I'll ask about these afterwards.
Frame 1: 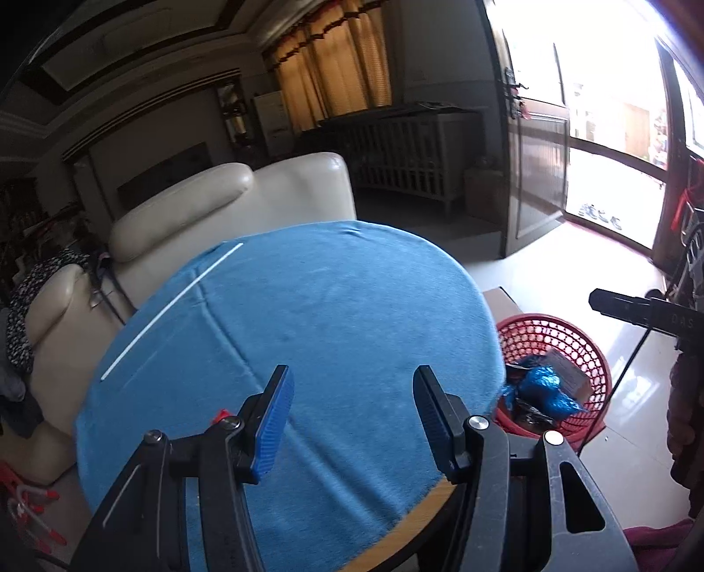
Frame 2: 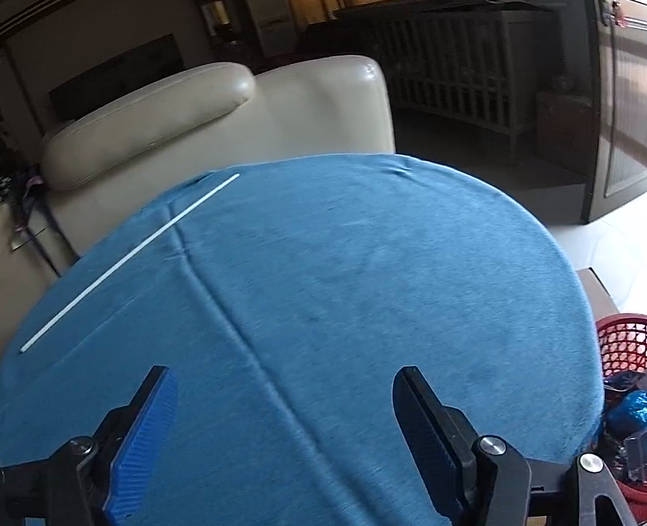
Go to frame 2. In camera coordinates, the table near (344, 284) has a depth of 43.5 cm.
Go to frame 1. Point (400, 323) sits 38.6 cm from the camera.
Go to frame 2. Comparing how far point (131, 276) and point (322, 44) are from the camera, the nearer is point (131, 276).
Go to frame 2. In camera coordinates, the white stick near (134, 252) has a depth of 61.8 cm.
